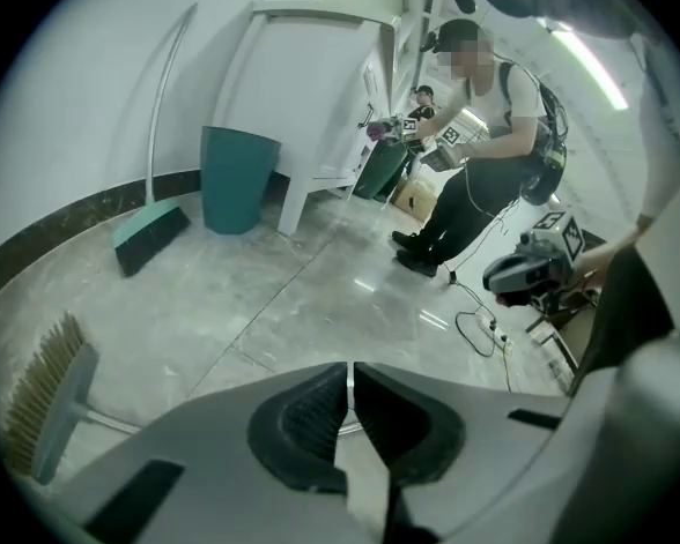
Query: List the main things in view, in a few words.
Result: Brooms, green bin, white table, people, cables, handheld gripper
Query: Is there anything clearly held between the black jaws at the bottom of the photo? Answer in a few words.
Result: No, nothing clearly held
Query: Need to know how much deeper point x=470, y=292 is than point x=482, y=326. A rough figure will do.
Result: 33 centimetres
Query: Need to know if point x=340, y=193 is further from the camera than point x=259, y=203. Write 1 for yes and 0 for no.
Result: 1
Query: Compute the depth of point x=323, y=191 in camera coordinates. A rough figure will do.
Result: 138 centimetres
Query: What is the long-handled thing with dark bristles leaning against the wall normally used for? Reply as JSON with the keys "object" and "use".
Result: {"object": "broom", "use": "sweeping floors"}
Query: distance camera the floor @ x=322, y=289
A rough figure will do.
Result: 48 centimetres
